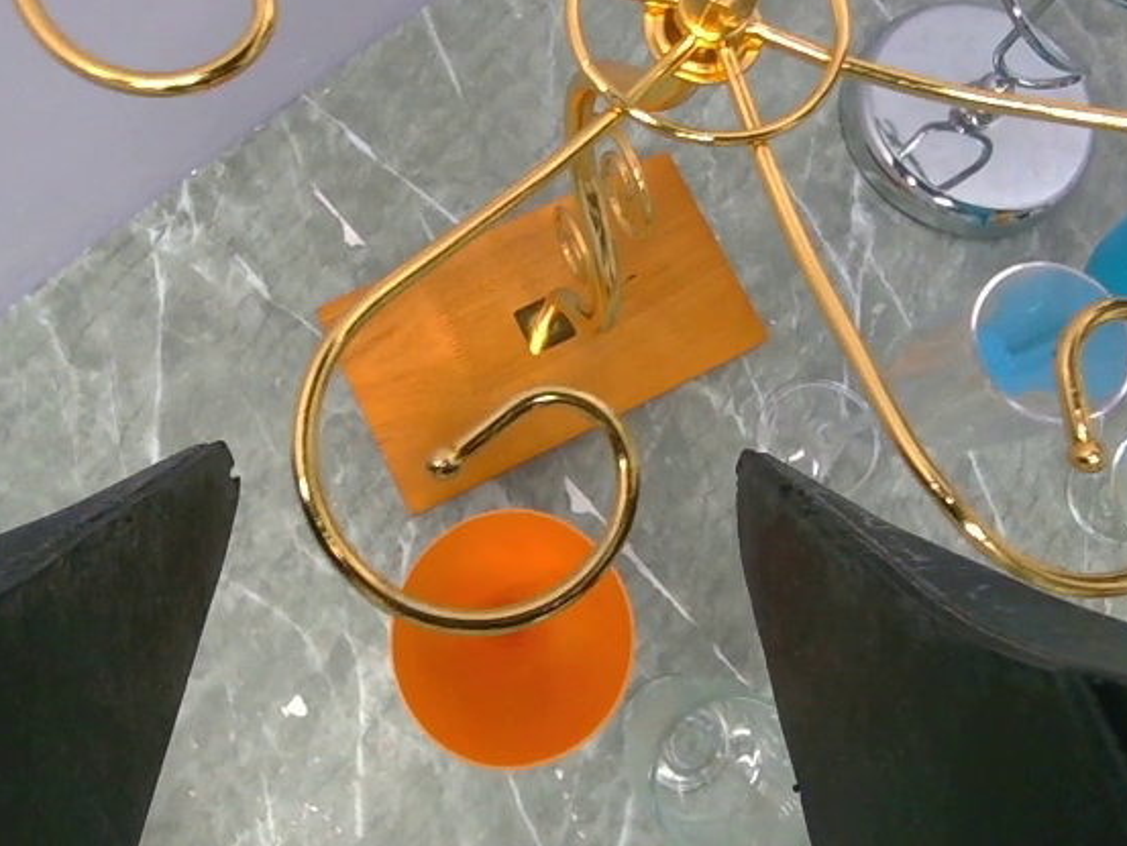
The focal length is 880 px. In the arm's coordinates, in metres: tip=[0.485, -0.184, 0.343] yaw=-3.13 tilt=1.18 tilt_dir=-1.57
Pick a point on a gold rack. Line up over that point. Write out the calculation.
Gold rack: pixel (706, 33)
Spot straight below the gripper: (489, 552)
Error right in the picture ≈ 0.044 m
Error up in the picture ≈ 0.091 m
Picture right, in the arm's axes = (cos(yaw), sin(yaw)) = (cos(-3.13), sin(-3.13)) = (-1.000, -0.012)
Picture up, in the arm's axes = (-sin(yaw), cos(yaw)) = (0.012, -1.000)
Move = error right * picture right + error up * picture up = 0.044 * (-1.000, -0.012) + 0.091 * (0.012, -1.000) = (-0.043, -0.092) m
Target = tip + move = (0.485, -0.184) + (-0.043, -0.092) = (0.442, -0.276) m
Length of the move = sqrt((-0.043)^2 + (-0.092)^2) = 0.102 m
Lined up before moving (within 0.02 m)? 0.102 >= 0.02, so no
